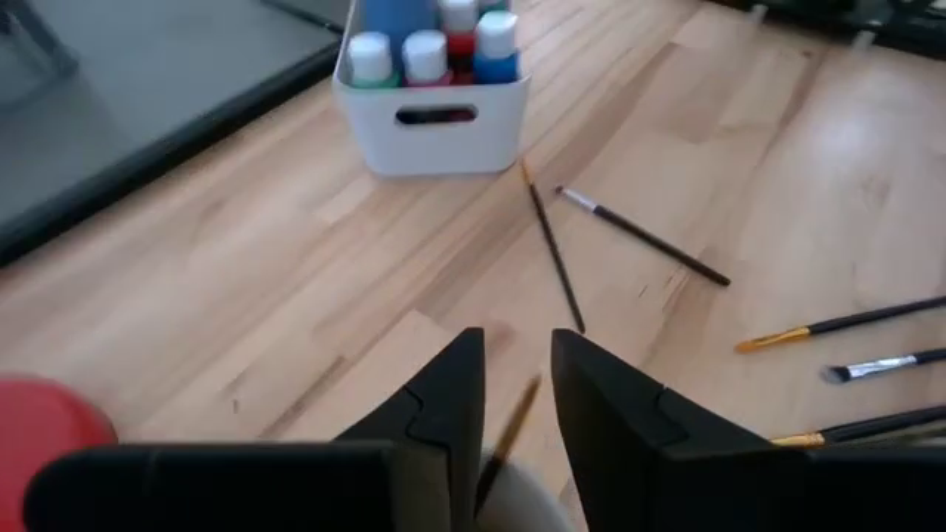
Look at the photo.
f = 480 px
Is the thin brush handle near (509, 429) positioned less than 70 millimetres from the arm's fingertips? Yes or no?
No.
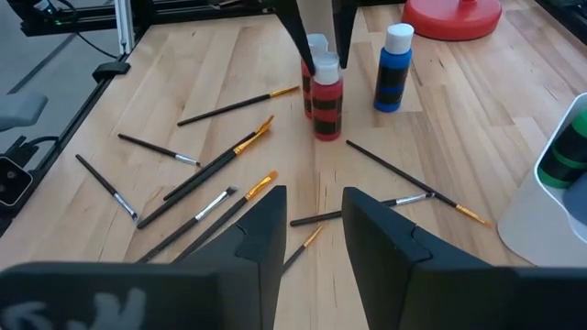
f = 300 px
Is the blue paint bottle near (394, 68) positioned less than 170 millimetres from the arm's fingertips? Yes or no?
No.
